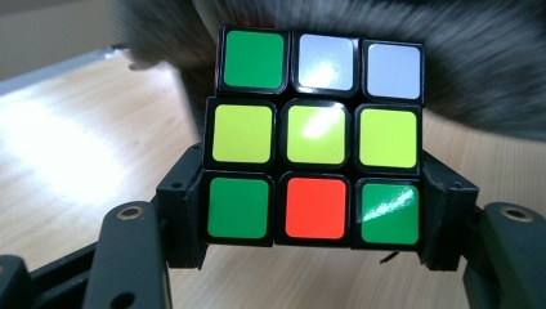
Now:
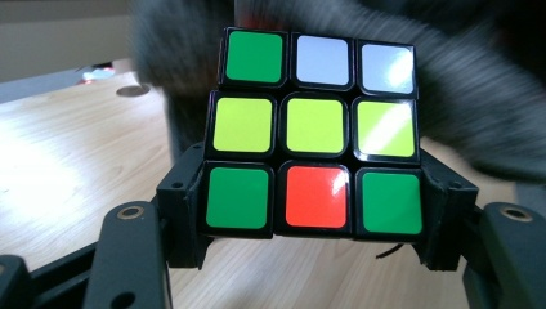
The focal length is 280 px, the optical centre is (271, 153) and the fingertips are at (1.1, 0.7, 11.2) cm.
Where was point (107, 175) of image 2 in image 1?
[123, 150]
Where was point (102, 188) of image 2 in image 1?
[119, 163]
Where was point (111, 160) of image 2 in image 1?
[126, 135]
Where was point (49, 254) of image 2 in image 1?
[72, 230]
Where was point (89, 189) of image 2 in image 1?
[107, 165]
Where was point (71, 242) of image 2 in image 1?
[91, 219]
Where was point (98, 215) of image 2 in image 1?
[117, 191]
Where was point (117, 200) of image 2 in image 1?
[134, 174]
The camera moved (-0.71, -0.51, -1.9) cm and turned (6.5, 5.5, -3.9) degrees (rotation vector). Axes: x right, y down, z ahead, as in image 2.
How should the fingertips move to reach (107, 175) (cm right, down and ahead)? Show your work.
Same point in image 1: (123, 150)
Lens distortion: small
Without the rotation = (123, 150) rotated by (-6.5, -5.5, 3.9) degrees = (86, 171)
Shift in x = 86 - 107 = -21 px
Pixels from centre = 86 - 271 = -185 px
Depth = (focal length * move right - pixels from centre * move ahead) / shift = (280 * (-0.71) - (-185) * (-1.9)) / (-21) = (-198.8 - 351.5) / (-21) = -550.3 / (-21) = 26.2 cm
Right of the camera ≈ -15.5 cm
Down from the camera ≈ 2.1 cm
Offset = (right, down, depth) - fingertips = (-15.5, 2.1, 26.2) - (1.1, 0.7, 11.2) = (-16.6, 1.4, 15.0) cm
If I closed now, would that point be between the fingertips? no
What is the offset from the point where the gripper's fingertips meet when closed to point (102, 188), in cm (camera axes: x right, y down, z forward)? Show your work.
Same point in image 1: (119, 163)
Lens distortion: small
Without the rotation = (119, 163) rotated by (-6.5, -5.5, 3.9) degrees = (79, 185)
Shift in x = 79 - 102 = -23 px
Pixels from centre = 79 - 271 = -192 px
Depth = (focal length * move right - pixels from centre * move ahead) / shift = (280 * (-0.71) - (-192) * (-1.9)) / (-23) = (-198.8 - 364.8) / (-23) = -563.6 / (-23) = 24.5 cm
Right of the camera = (x - centre x) * depth / focal length = (102 - 271) * 24.5 / 280 = -14.8 cm
Down from the camera = (y - centre y) * depth / focal length = (188 - 153) * 24.5 / 280 = 3.1 cm
Offset = (right, down, depth) - fingertips = (-14.8, 3.1, 24.5) - (1.1, 0.7, 11.2) = (-15.9, 2.4, 13.3) cm
If I closed now, would that point be between the fingertips? no
